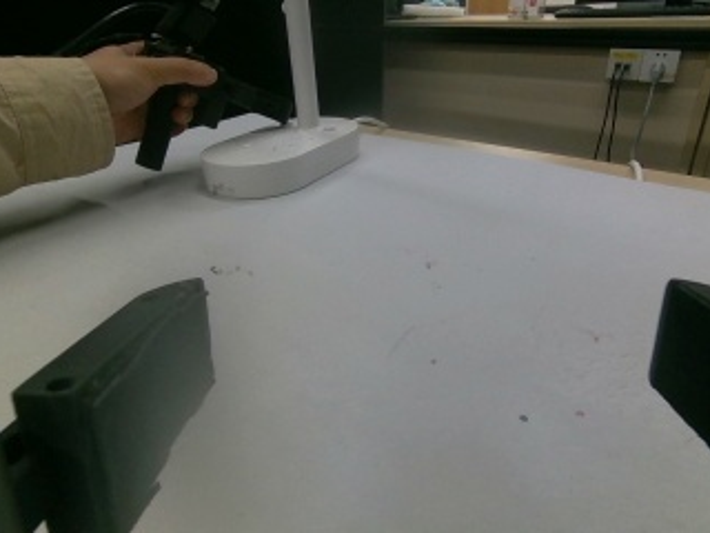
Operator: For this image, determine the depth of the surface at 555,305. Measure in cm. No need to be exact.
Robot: Roughly 24 cm.
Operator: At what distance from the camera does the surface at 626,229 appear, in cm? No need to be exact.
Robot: Roughly 31 cm from the viewpoint.
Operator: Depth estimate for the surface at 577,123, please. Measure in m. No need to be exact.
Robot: 1.43 m, roughly.
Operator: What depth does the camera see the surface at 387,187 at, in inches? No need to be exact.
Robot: Close to 16 in.
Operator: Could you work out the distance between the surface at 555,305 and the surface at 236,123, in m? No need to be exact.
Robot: About 0.54 m.
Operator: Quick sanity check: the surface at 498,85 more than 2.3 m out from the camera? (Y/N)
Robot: N.
